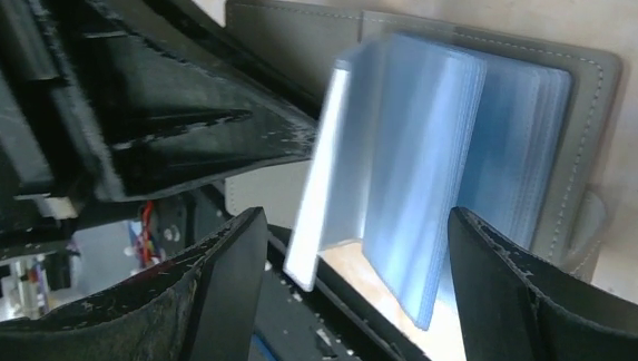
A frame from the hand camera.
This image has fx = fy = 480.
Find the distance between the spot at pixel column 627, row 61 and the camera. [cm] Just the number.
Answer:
12.6
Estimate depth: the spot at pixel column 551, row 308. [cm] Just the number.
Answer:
7.2
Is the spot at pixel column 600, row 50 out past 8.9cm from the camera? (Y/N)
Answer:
Y
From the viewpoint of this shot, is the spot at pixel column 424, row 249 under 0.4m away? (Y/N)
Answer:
Y
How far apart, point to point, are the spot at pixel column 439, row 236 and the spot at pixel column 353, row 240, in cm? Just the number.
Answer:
4.8
